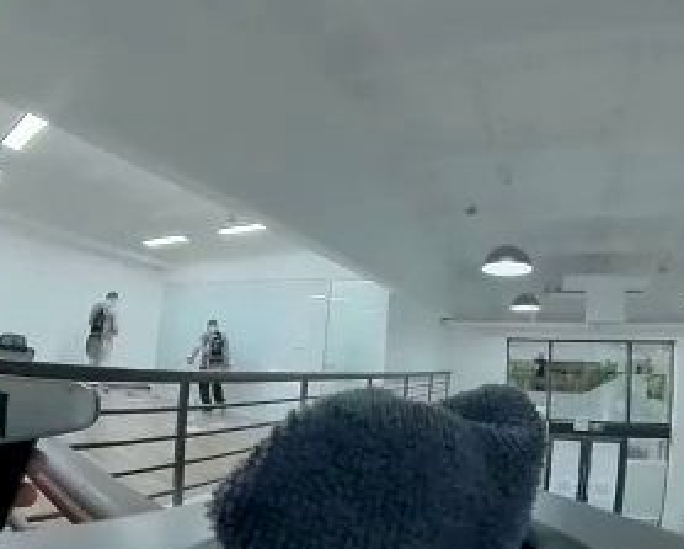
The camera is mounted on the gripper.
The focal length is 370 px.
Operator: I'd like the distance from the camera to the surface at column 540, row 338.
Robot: 6.10 metres.
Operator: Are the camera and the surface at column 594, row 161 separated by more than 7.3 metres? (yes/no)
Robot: No.
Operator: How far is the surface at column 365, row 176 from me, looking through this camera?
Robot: 3.58 metres.
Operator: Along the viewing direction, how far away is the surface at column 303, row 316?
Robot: 5.32 metres.
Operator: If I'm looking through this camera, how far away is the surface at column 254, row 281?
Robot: 5.93 metres.
